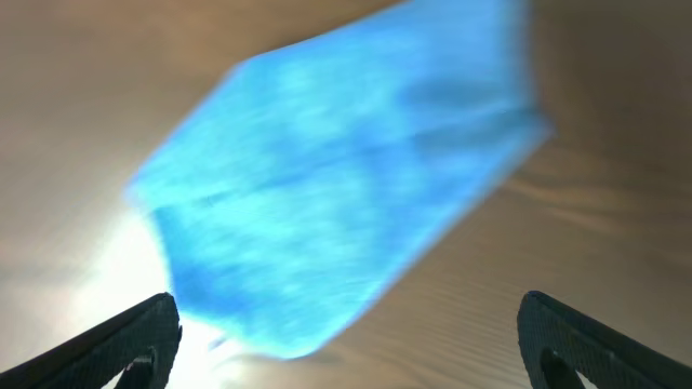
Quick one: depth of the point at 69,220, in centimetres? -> About 27.5 cm
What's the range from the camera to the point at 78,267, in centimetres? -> About 28.0 cm
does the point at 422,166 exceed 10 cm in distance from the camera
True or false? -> True
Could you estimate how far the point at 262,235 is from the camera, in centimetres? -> About 27.7 cm
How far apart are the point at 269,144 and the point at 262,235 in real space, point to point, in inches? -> About 2.8 in
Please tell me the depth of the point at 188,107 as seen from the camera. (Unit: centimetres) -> About 26.6 cm
